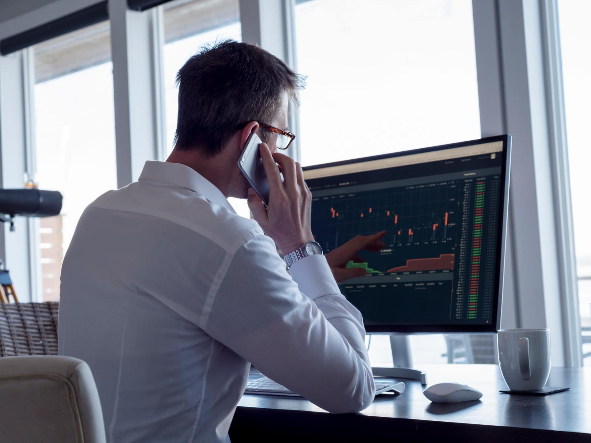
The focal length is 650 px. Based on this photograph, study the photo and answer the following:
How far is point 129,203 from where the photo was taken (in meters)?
1.04

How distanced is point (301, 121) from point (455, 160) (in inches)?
60.6

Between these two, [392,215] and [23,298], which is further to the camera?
[23,298]

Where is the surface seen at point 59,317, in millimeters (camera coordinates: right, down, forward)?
(-386, 157, 1073)

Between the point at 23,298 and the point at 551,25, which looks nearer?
the point at 551,25

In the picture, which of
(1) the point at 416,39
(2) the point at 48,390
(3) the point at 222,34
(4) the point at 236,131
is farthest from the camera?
(3) the point at 222,34

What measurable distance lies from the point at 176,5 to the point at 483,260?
263cm

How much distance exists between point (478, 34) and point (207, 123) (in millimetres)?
1351

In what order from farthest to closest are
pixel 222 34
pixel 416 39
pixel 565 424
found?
pixel 222 34 → pixel 416 39 → pixel 565 424

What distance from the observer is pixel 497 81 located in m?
2.12

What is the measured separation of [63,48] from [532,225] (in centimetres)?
311

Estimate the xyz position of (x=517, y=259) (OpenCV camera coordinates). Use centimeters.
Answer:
(70, 12, 206)

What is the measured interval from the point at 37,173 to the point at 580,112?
10.5 feet

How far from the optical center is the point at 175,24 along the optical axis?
11.4 ft

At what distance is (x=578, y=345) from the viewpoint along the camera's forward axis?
211 cm

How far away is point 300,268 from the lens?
1172 millimetres

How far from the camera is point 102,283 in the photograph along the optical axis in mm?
985

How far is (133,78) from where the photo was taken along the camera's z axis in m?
3.36

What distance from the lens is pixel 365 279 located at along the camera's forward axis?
153cm

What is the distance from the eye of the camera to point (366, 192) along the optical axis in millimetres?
1579

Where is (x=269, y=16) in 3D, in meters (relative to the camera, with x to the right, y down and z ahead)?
(-0.12, -0.91, 2.91)

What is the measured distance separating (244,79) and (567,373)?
3.06 ft

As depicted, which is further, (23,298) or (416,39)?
(23,298)
